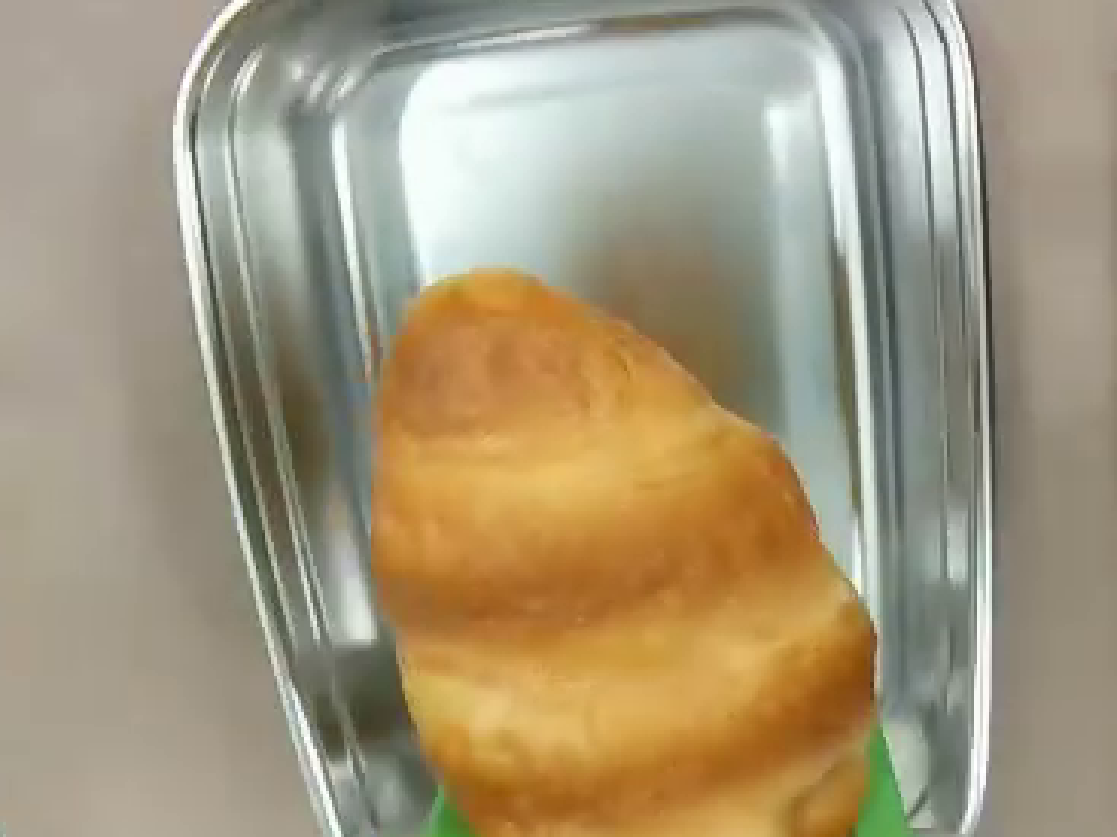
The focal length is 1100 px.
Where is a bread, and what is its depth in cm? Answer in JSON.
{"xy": [634, 637], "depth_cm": 10.3}
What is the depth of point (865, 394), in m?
0.225
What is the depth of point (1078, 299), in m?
0.227
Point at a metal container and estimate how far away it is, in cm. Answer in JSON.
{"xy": [695, 111], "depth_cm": 21.1}
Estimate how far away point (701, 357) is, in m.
0.228
